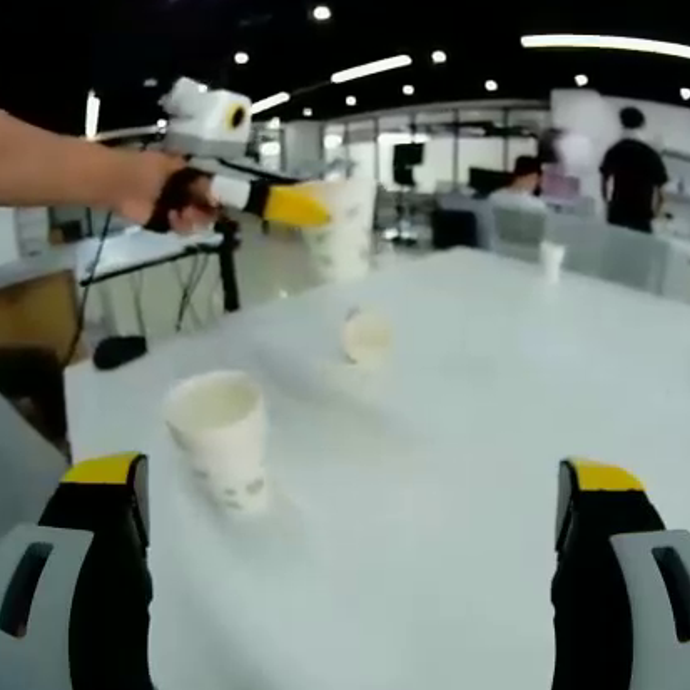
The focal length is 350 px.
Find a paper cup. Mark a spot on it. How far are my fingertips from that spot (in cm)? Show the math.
Where the fingertips would meet: pixel (378, 449), depth ~ 12.8 cm
Paper cup: pixel (338, 246), depth ~ 27.6 cm
Ahead = object depth - fingertip depth = 27.6 - 12.8 = 14.8 cm
Right of the fingertips ~ -2.0 cm
Down from the fingertips ~ -10.2 cm
Total distance = sqrt(ahead**2 + right**2 + down**2) = sqrt(14.8**2 + (-2.0)**2 + (-10.2)**2) = 18.1 cm
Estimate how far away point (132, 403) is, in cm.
37.6
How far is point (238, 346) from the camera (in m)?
0.527
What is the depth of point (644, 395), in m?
0.345
